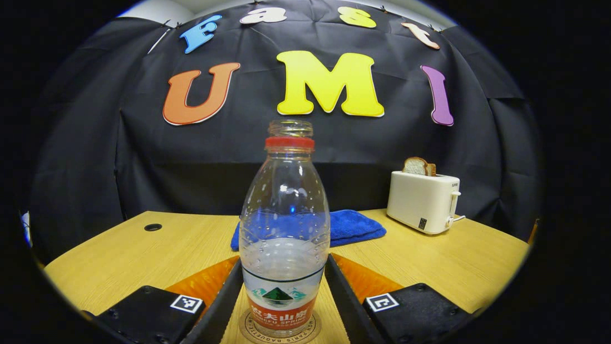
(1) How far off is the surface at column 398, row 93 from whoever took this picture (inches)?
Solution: 19.9 in
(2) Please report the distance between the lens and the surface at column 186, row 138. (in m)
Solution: 0.452 m
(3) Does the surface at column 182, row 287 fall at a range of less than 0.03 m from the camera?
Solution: No
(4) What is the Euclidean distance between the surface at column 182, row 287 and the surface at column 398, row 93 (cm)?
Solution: 71.7 cm
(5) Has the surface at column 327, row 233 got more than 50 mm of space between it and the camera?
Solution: Yes
